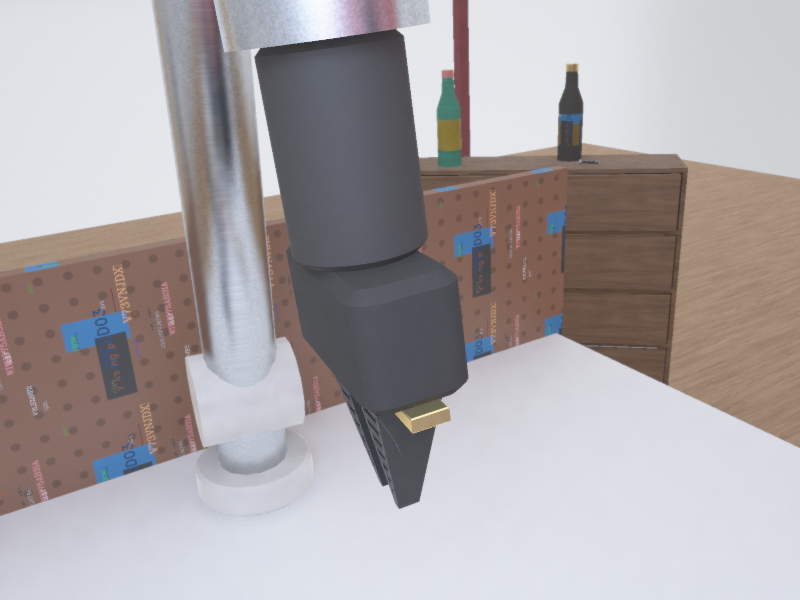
More than 70 cm between the camera and the point at (396, 471)? Format: JSON
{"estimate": false}
From the camera, how far is the point at (290, 138), in centimetres? Format: JSON
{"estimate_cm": 25.4}
Depth comparison between the point at (370, 218) and the point at (288, 482): which is farther? Format: JSON
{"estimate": "point at (288, 482)"}
Can you see whether the point at (232, 407) or the point at (187, 457) is farther from the camera? Format: JSON
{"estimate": "point at (187, 457)"}
Is the point at (459, 486) more distant from the camera than 40 cm? Format: JSON
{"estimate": true}
The point at (459, 486) is how far from the point at (370, 218), in centimetres? Format: JSON
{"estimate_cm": 58.3}
In the actual world, the point at (288, 482) is how far from the point at (396, 471), in centimetres? Format: JSON
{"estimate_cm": 49.0}
